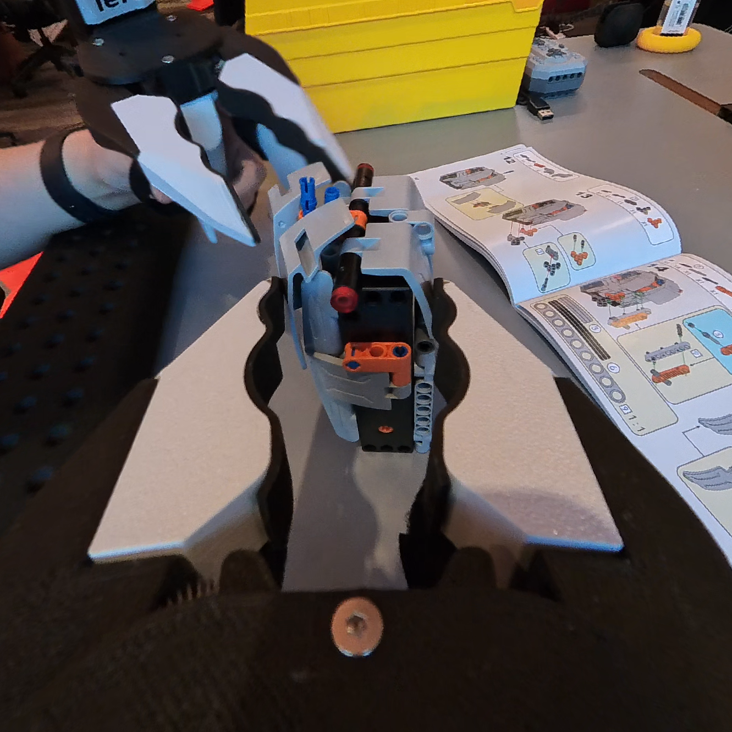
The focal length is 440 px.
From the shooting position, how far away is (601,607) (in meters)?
0.059

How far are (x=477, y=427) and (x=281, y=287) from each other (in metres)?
0.076

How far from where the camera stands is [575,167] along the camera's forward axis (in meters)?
0.366

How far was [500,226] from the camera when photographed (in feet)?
0.959

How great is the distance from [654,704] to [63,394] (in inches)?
10.03

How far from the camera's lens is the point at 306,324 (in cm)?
14.6

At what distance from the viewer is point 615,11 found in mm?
507

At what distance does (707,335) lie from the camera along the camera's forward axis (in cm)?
23.7

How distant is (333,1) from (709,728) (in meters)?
0.663

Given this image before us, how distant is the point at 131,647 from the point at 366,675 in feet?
0.085

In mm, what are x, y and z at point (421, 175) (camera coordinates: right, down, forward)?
(48, -171, 371)

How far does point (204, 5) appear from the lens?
12.192 feet

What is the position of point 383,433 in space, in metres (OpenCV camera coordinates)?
(0.007, 0.027, 0.198)

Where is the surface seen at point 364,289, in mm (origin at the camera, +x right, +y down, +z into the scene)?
(-1, -25, 131)

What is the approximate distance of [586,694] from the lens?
49 mm

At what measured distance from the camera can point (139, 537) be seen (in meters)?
0.066
